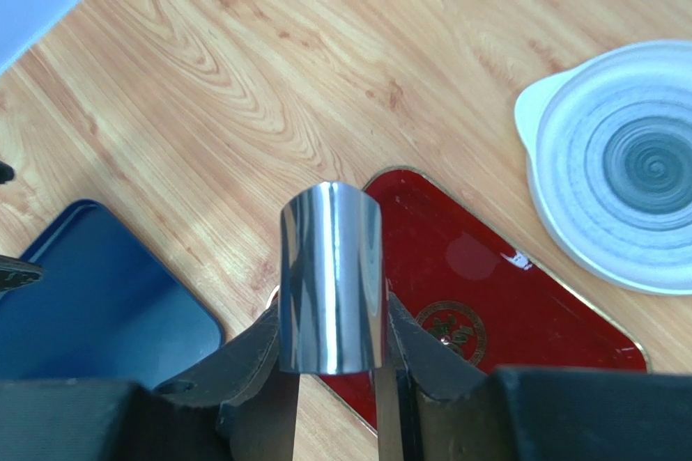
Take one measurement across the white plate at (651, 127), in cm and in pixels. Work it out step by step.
Actual size: about 18.6 cm
Opposite edges: (650, 42), (650, 292)
Apparent size = 292 - 42 = 250 px
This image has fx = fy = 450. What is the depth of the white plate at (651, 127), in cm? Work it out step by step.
Distance from the camera = focal length * actual size / apparent size = 450 * 18.6 / 250 = 33.5 cm
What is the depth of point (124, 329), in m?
0.369
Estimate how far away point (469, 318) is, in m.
0.335
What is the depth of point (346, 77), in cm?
38.1
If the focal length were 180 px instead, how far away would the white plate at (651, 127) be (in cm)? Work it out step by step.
Distance from the camera = focal length * actual size / apparent size = 180 * 18.6 / 250 = 13.4 cm
